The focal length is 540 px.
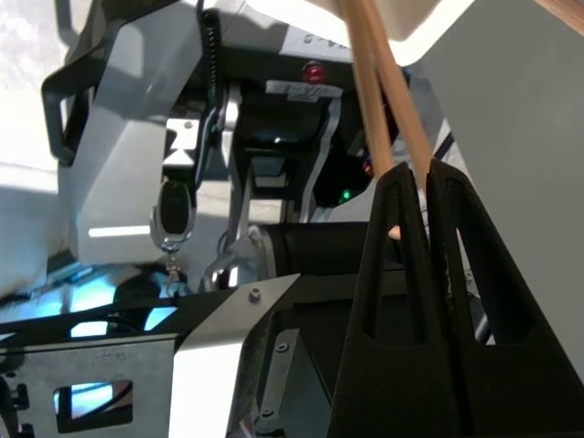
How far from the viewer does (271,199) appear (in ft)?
2.724

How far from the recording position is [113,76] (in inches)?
26.12

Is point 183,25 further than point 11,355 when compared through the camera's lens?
Yes

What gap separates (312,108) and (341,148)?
0.318 feet

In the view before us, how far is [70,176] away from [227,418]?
47.1cm

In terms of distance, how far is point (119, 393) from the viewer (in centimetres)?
43.7

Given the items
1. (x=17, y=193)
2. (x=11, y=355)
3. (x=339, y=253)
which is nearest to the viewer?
(x=11, y=355)

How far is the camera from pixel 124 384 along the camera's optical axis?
16.95 inches

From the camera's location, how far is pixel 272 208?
0.844 m

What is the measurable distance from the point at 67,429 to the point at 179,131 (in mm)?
423

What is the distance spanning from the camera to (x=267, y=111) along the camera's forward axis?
76.0 centimetres

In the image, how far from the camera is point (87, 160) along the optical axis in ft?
2.525

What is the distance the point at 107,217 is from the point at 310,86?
0.362 m

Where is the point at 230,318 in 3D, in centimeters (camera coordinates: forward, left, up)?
(43.3, 4.7, -7.7)

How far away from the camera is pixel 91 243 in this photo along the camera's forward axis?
2.852 feet

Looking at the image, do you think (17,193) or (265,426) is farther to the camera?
(17,193)

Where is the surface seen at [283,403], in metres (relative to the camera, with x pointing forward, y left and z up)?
(0.490, 0.007, -0.165)

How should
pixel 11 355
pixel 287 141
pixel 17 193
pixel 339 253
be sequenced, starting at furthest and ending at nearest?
pixel 17 193 → pixel 287 141 → pixel 339 253 → pixel 11 355

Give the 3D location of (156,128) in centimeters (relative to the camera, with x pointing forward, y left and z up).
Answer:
(72.7, 17.2, 11.7)

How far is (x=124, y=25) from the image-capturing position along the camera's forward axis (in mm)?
610

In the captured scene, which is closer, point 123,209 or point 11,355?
point 11,355

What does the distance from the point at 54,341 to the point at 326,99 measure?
1.549ft

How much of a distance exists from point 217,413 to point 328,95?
1.422 feet
